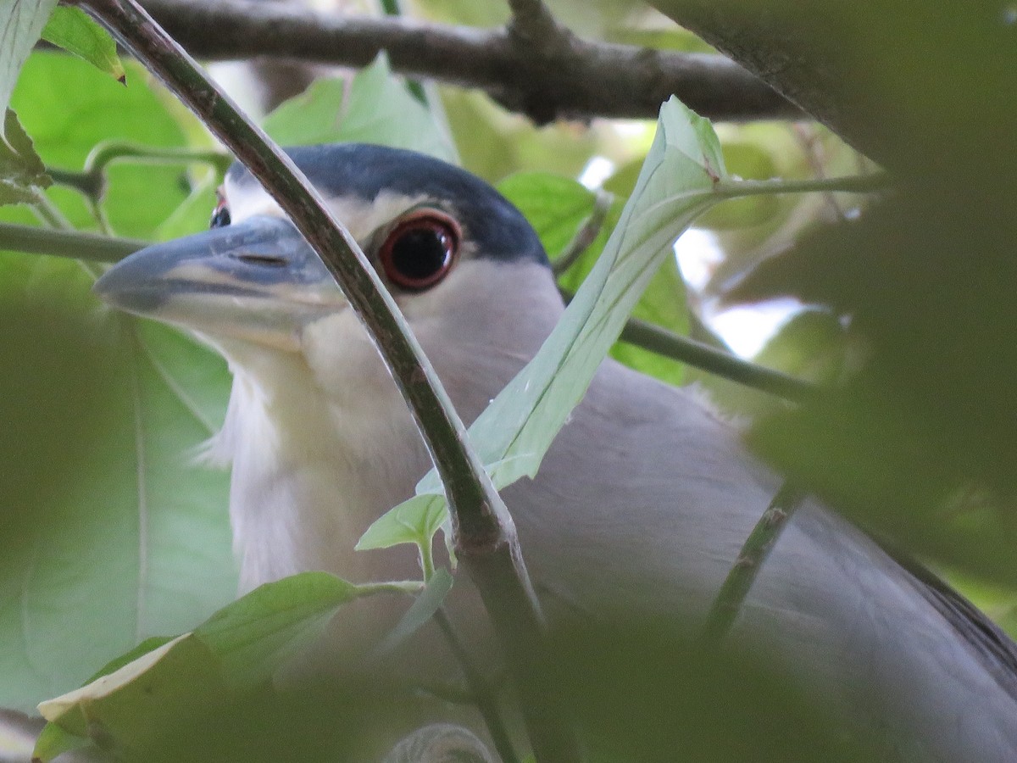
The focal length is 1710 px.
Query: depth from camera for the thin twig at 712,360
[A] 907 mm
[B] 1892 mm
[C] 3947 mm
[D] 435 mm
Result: D
